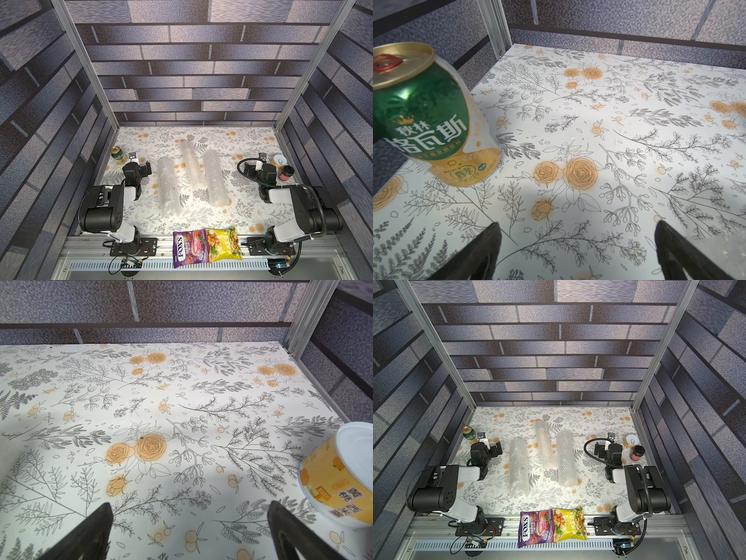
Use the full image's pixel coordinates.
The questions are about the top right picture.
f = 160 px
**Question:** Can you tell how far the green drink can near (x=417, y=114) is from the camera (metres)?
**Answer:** about 0.107 m

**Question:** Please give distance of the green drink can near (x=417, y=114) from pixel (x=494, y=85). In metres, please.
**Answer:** about 0.201 m

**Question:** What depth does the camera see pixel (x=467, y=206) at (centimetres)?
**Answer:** about 17.1 cm

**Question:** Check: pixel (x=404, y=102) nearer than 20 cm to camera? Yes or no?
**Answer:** yes

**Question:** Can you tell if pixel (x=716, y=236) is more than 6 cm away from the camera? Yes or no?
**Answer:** yes

